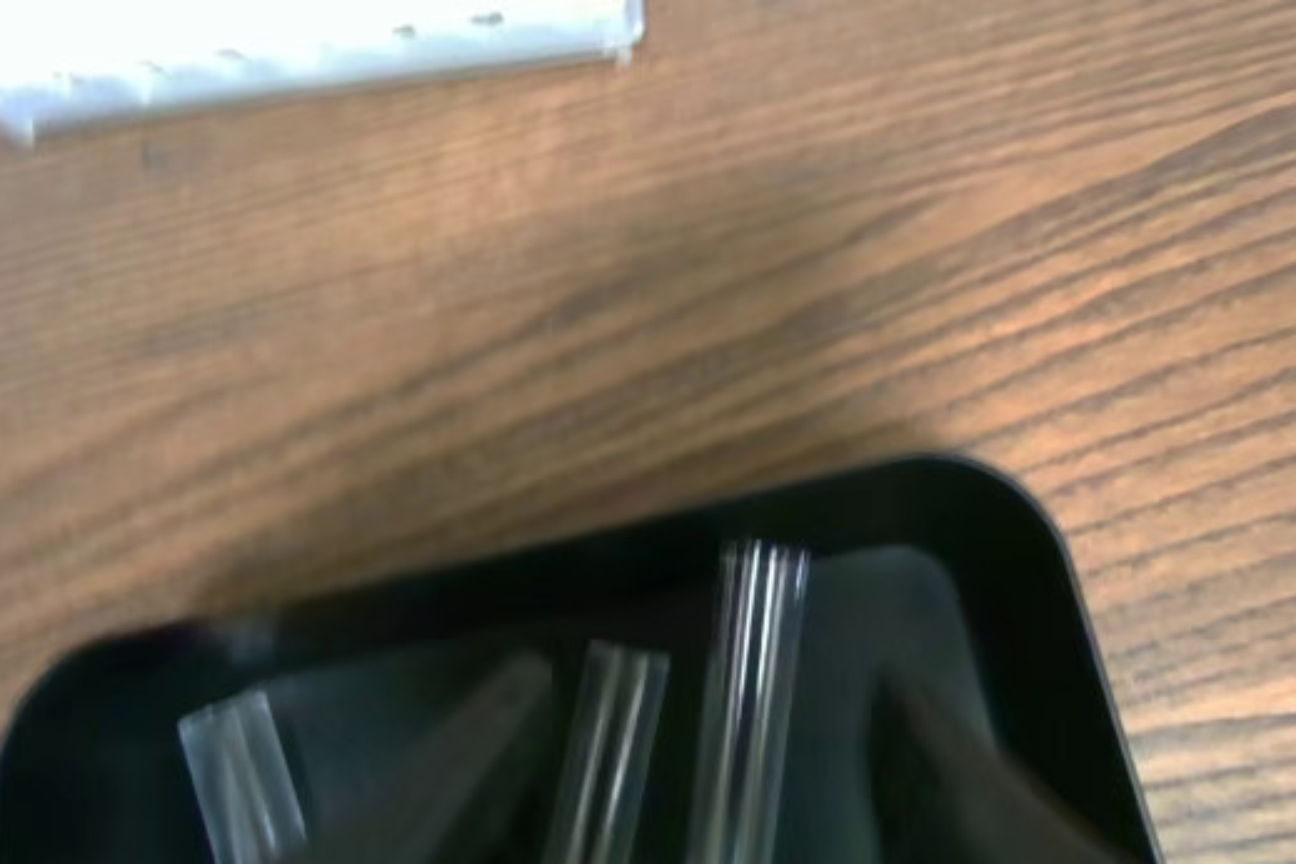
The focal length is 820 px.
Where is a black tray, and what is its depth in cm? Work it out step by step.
Location: (1050, 600)
Endpoints: (46, 676), (1104, 676)
Span in pixels = 1104 − 46 = 1058 px
Real span ≈ 18.1 cm
Depth = focal length × real span / span in pixels = 820 × 18.1 / 1058 = 14.0 cm
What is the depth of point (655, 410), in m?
0.190
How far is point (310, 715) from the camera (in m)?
0.178
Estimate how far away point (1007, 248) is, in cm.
19.1
